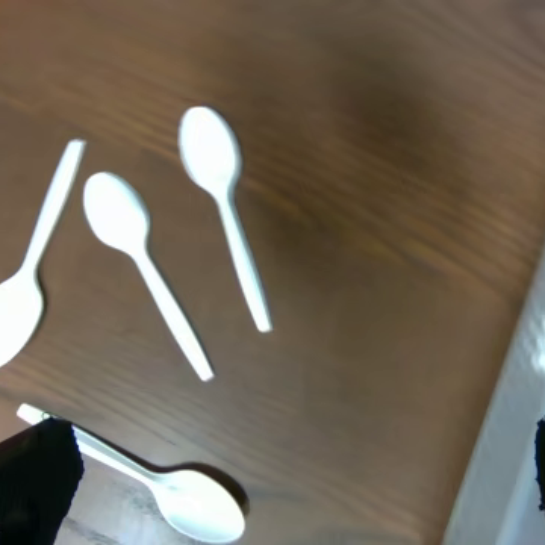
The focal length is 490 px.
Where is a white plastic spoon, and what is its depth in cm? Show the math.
Location: (114, 209)
Edges: (92, 175), (212, 375)
Size in pixels = √((212 − 92)² + (375 − 175)²) = 233 px
Physical size ≈ 16.7 cm
Depth = focal length × physical size ÷ size in pixels = 490 × 16.7 ÷ 233 = 35.1 cm
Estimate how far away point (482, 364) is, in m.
0.367
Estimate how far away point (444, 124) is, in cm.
39.4
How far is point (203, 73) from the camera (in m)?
0.377
